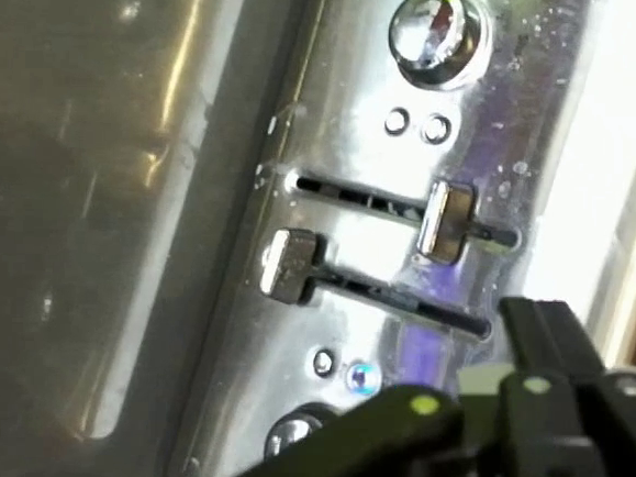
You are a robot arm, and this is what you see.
How far back from the lens is the spot at pixel (x=489, y=248) (inches)? Number only.
=> 11.1
Tell me how far it is between the spot at pixel (x=342, y=148) and the spot at pixel (x=510, y=96). Report lengths in inches. Number only.
=> 2.8
Which object, the spot at pixel (x=250, y=87) or the spot at pixel (x=326, y=363), has more distance to the camera?
=> spot at pixel (x=250, y=87)
Tell me how far into the scene the spot at pixel (x=67, y=233) sits, measured from the camera. Report lengths in inches. Number only.
=> 13.4
Taking depth into account, what's the distance between the spot at pixel (x=489, y=248) and the spot at pixel (x=67, y=233) (inches)? Number only.
=> 6.8
Are the camera and the spot at pixel (x=510, y=96) separated by more than 30 inches? (Y/N)
=> N
Camera distance of the spot at pixel (x=38, y=13) (inches)? Number only.
=> 12.5
